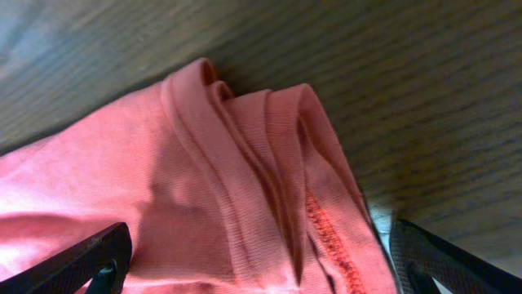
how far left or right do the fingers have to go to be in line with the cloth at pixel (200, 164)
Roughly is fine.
For the cloth at pixel (200, 164): 2cm to the left.
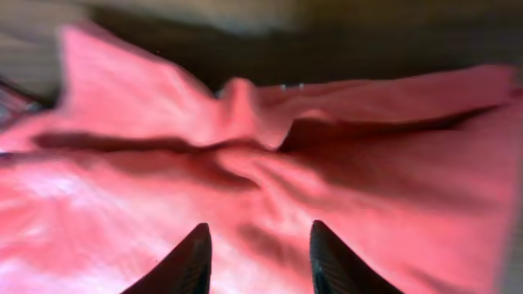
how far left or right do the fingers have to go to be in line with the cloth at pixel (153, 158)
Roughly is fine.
For the cloth at pixel (153, 158): 6cm to the left.
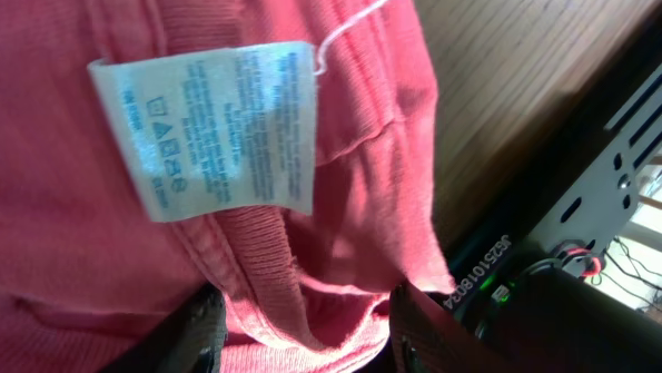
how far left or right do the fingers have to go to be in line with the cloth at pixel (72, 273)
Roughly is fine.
For the cloth at pixel (72, 273): 5cm to the left.
